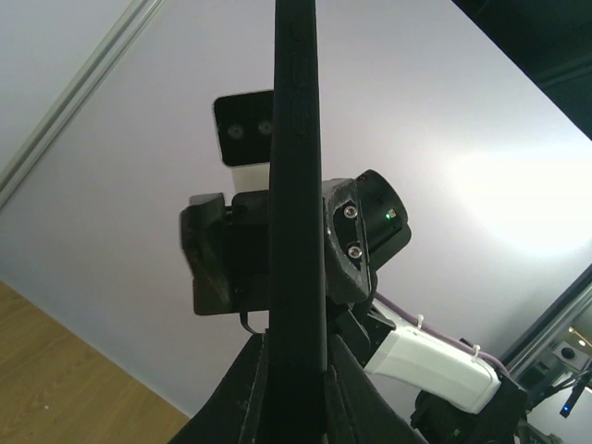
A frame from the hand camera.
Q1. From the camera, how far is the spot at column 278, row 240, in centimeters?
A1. 7.9 centimeters

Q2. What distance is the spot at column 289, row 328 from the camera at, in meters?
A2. 0.073 meters

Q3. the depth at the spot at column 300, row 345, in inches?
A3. 2.8 inches

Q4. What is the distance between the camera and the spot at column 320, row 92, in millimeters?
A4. 678 millimeters

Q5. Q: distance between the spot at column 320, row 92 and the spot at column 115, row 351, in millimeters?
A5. 649 millimeters

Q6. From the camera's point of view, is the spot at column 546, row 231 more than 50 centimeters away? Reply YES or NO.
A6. YES

